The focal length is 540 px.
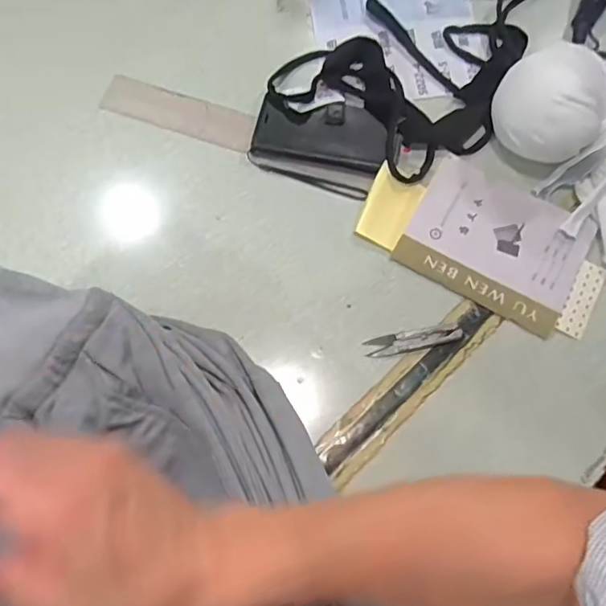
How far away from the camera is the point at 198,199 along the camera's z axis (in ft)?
2.02

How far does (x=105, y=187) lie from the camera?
2.023ft

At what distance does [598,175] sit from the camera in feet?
1.92

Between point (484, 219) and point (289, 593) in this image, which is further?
point (484, 219)

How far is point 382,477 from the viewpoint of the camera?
51.9 centimetres

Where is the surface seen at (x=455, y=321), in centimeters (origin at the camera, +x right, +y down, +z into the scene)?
(16.0, 2.0, 56.7)

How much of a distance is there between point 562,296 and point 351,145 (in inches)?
11.26

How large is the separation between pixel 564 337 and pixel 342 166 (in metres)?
0.30

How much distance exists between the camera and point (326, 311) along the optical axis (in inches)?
22.67

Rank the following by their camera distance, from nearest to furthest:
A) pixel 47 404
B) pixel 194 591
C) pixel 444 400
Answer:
pixel 194 591
pixel 47 404
pixel 444 400

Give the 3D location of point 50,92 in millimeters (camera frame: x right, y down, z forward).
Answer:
(-311, -260, 664)

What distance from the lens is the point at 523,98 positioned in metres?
0.56

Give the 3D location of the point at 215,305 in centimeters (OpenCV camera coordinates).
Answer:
(-9.3, 0.3, 57.6)

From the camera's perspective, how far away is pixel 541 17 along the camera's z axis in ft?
2.35

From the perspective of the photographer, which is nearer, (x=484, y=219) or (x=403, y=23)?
(x=484, y=219)

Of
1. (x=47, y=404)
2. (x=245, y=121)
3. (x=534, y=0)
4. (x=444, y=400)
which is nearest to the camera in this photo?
(x=47, y=404)

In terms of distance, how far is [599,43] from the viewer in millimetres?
678

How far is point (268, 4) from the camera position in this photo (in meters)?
0.70

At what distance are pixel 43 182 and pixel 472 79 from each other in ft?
1.72

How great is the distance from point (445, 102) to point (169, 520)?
0.57 m

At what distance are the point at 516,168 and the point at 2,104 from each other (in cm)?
62.2

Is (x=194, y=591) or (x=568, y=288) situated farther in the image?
(x=568, y=288)

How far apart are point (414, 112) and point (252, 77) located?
202 mm
